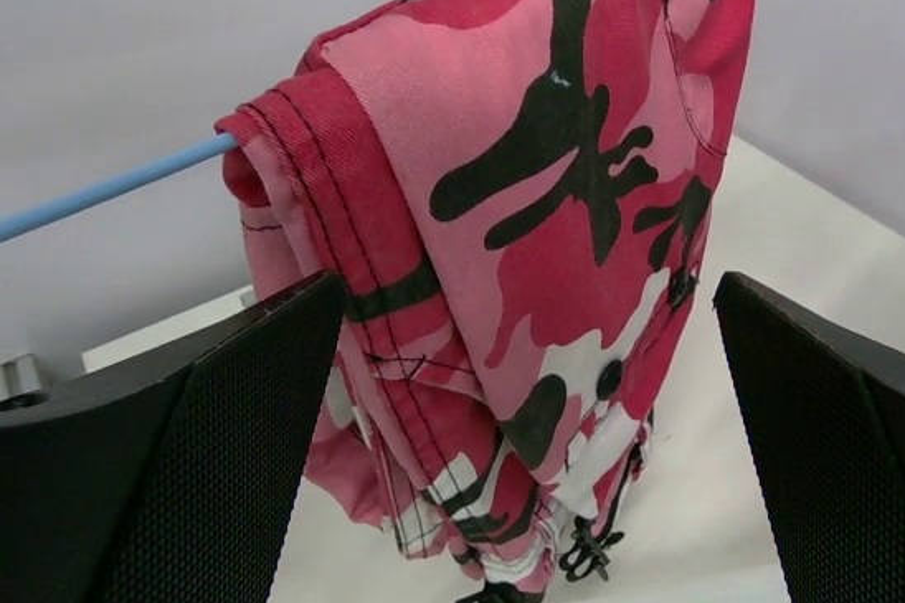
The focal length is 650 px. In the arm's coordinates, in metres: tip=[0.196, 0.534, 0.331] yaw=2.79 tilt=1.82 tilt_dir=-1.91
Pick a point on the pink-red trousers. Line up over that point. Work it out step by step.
Pink-red trousers: at (562, 142)
Going straight down, the gripper lands: below the picture
Error right in the picture ~ 0.009 m
Error up in the picture ~ 0.062 m
Picture right, in the arm's axes = (cos(yaw), sin(yaw)) = (cos(2.79), sin(2.79)) = (-0.939, 0.344)
Picture up, in the arm's axes = (-sin(yaw), cos(yaw)) = (-0.344, -0.939)
Move = error right * picture right + error up * picture up = 0.009 * (-0.939, 0.344) + 0.062 * (-0.344, -0.939) = (-0.030, -0.055) m
New position = tip + move = (0.196, 0.534) + (-0.030, -0.055) = (0.166, 0.479) m
Distance to move = sqrt((-0.030)**2 + (-0.055)**2) = 0.063 m
Already lined up (within 0.02 m)? 0.063 >= 0.02, so no
